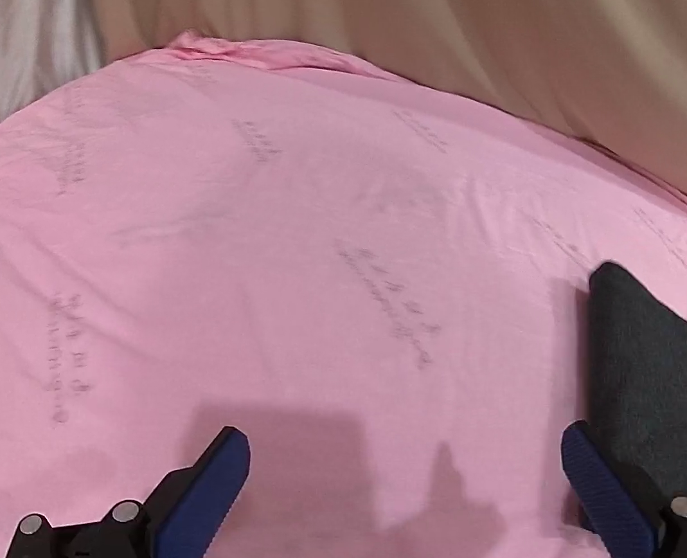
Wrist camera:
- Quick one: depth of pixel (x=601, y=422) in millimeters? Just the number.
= 190
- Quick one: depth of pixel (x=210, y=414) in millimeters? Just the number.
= 196
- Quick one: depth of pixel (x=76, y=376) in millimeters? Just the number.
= 196
